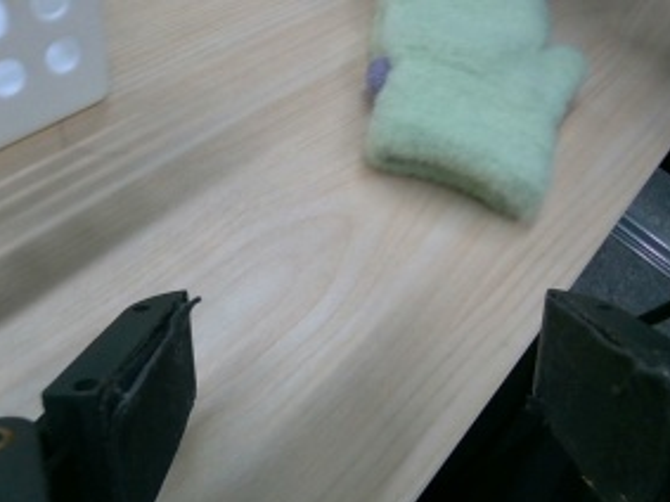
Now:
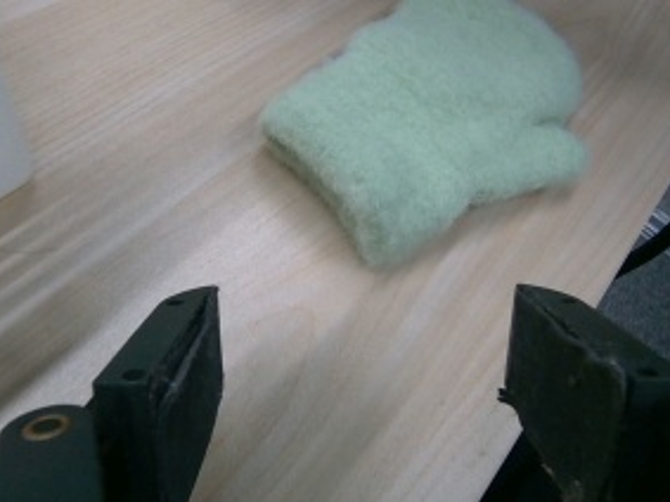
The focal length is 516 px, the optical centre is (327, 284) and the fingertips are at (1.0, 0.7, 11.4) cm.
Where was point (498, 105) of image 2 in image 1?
[521, 50]
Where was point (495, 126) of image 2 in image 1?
[528, 68]
